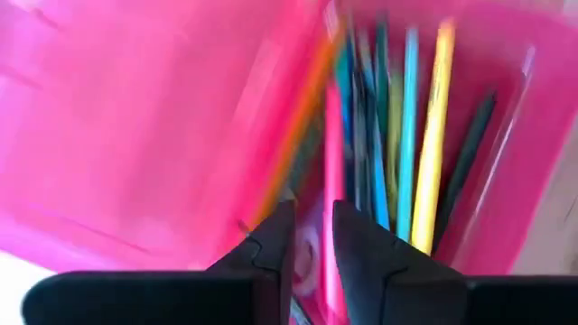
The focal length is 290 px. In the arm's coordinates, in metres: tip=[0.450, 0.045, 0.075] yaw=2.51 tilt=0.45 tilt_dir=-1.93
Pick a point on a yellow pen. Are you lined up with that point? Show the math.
Yellow pen: pixel (430, 161)
Where the gripper would land: (322, 205)
Offset right in the picture ~ 0.059 m
Offset up in the picture ~ 0.025 m
Picture right, in the arm's axes = (cos(yaw), sin(yaw)) = (cos(2.51), sin(2.51)) = (-0.807, 0.590)
Picture up, in the arm's axes = (-sin(yaw), cos(yaw)) = (-0.590, -0.807)
Move = offset right * picture right + offset up * picture up = 0.059 * (-0.807, 0.590) + 0.025 * (-0.590, -0.807) = (-0.062, 0.015) m
Target = tip + move = (0.450, 0.045) + (-0.062, 0.015) = (0.388, 0.060) m
Distance to move = sqrt((-0.062)**2 + 0.015**2) = 0.064 m
Lined up (within 0.02 m)? 0.064 >= 0.02, so no
